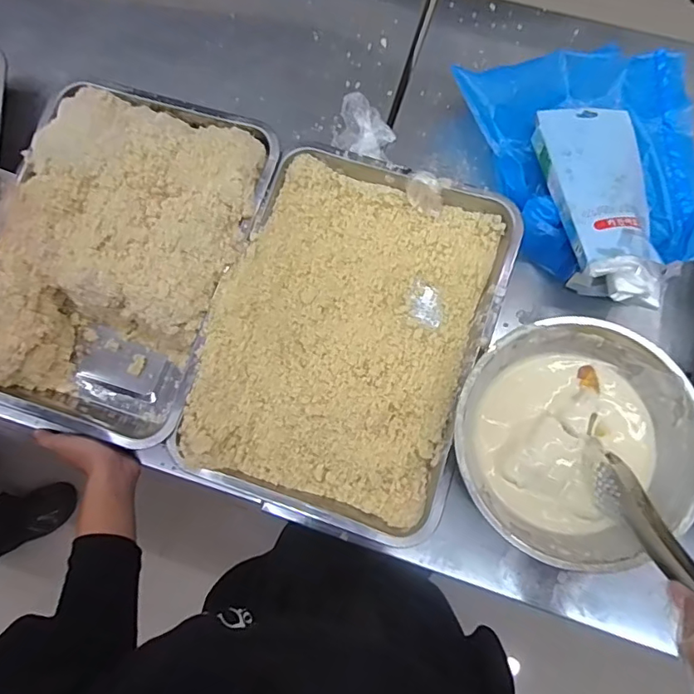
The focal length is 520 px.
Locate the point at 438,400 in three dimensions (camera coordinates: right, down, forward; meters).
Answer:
(0.094, 0.055, 0.533)

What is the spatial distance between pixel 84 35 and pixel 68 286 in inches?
14.28

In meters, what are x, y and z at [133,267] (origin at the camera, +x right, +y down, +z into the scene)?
(-0.222, -0.082, 0.538)

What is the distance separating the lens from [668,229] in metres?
0.589

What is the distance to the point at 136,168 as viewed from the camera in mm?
564

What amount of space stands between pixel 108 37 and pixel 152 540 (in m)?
1.167

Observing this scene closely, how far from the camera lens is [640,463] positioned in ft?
1.734

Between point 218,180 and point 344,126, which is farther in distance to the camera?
point 344,126

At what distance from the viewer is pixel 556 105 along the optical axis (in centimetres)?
61.6

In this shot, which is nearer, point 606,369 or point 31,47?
point 606,369

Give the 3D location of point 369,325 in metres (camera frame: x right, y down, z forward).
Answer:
(0.025, -0.023, 0.564)

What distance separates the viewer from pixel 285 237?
22.78 inches

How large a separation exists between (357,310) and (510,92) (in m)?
0.299

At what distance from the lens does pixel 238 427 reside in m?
0.535

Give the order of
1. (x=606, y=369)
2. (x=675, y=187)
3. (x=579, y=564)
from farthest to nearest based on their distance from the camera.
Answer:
(x=675, y=187), (x=606, y=369), (x=579, y=564)

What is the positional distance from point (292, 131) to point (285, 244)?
16.3cm

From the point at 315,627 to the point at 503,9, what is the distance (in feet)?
2.416

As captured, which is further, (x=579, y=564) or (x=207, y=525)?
(x=207, y=525)

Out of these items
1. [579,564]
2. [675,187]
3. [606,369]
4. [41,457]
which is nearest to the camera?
[579,564]

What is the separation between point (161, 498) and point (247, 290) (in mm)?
1030

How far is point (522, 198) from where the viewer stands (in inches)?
22.32

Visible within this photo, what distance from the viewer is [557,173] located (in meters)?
0.558

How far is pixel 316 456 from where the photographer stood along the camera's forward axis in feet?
1.748
